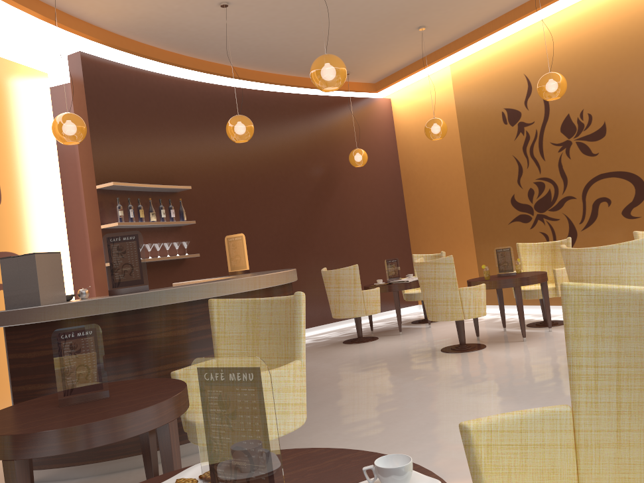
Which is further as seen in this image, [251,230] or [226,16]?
[251,230]

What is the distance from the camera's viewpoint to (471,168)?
9.00 m

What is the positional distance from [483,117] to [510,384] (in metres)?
5.16

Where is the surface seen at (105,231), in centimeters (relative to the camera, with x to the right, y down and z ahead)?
(-242, -11, 655)

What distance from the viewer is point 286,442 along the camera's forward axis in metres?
3.87

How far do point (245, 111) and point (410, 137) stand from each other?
3.02 meters

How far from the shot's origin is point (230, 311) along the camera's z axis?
342 cm

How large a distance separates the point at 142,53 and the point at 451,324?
5.34 meters

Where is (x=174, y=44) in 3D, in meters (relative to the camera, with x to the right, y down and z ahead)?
(-1.82, -2.43, 7.23)

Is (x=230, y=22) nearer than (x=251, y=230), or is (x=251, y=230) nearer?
(x=230, y=22)

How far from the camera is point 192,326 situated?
391 cm

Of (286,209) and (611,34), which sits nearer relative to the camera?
(611,34)

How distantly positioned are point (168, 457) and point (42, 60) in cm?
599

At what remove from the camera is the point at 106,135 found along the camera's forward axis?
22.1 feet

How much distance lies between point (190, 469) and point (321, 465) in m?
0.33

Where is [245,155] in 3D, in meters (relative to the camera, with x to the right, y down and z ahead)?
(-1.12, -1.26, 8.61)

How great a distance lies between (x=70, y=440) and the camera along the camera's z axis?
2164 millimetres

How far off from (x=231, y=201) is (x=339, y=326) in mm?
2786

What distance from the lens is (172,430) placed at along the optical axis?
2.43 m

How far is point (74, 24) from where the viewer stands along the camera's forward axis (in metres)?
6.14

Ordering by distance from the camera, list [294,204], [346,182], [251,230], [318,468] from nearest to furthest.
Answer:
[318,468]
[251,230]
[294,204]
[346,182]

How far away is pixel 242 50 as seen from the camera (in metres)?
7.75

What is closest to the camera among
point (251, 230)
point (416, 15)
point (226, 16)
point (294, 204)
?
point (226, 16)
